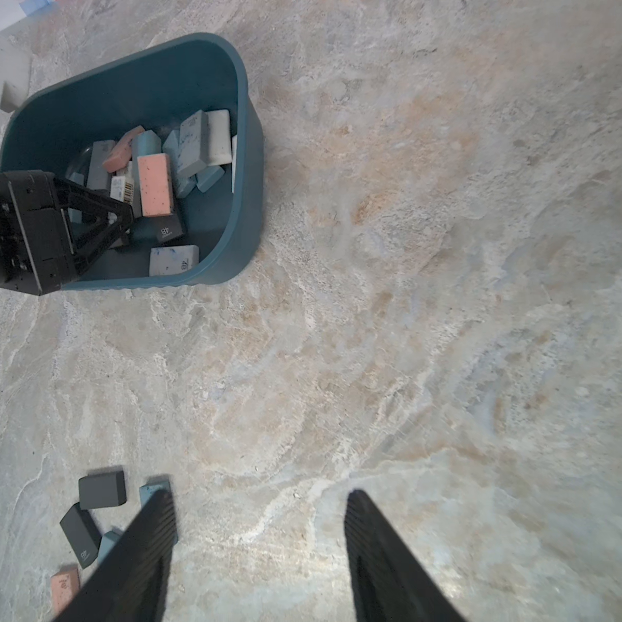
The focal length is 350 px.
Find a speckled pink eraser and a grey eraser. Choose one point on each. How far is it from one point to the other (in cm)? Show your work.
Speckled pink eraser: pixel (155, 165), depth ≈ 27.9 cm
Grey eraser: pixel (193, 156), depth ≈ 26.6 cm
Difference across the image ≈ 3.3 cm
Depth difference = 27.9 − 26.6 = 1.3 cm
Straight-line distance = √(difference across the image² + depth difference²) = √(3.3² + 1.3²) = 3.5 cm
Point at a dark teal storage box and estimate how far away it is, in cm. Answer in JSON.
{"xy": [186, 76], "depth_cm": 26.9}
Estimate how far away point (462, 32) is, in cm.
23.6
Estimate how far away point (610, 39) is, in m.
0.20
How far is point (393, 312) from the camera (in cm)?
23.4
